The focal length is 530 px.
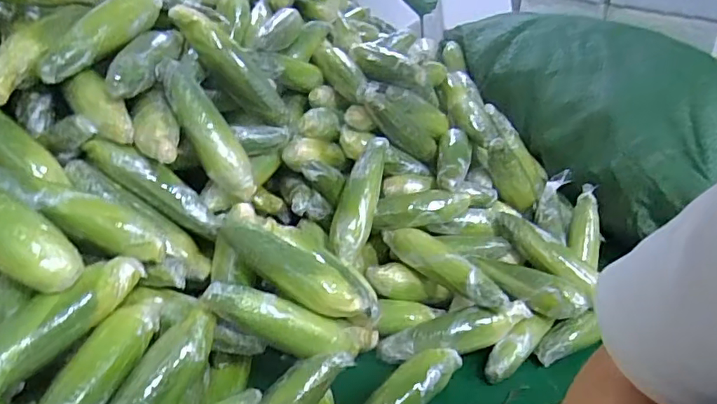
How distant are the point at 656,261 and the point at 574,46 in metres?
1.28

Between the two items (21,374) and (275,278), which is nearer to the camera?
(21,374)

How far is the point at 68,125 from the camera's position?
72.5 cm

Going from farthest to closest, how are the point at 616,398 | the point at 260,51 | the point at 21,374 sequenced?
the point at 260,51 → the point at 21,374 → the point at 616,398

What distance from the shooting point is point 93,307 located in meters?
0.61

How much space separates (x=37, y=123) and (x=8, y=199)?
0.23 meters

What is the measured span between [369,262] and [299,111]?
0.35 meters

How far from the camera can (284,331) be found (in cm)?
68.3

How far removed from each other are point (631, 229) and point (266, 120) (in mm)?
798

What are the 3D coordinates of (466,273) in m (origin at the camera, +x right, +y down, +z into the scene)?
(0.178, 0.117, 0.865)

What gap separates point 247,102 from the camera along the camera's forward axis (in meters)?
0.90

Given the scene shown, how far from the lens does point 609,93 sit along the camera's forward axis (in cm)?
123.6

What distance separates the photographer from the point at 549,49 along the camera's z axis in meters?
1.44

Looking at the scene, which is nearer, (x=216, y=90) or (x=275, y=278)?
(x=275, y=278)

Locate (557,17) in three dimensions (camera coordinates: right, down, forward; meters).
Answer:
(0.577, -0.533, 1.523)

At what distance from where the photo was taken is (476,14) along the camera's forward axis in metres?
2.22

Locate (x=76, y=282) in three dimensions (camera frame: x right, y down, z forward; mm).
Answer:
(-319, 91, 595)

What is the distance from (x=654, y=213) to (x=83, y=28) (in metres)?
1.09

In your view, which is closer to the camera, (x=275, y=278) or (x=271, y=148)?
(x=275, y=278)

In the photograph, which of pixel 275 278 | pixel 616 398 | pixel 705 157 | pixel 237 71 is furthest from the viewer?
pixel 705 157

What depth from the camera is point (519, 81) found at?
1.44m

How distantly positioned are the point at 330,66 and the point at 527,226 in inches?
19.84

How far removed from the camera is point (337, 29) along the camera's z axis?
1204mm
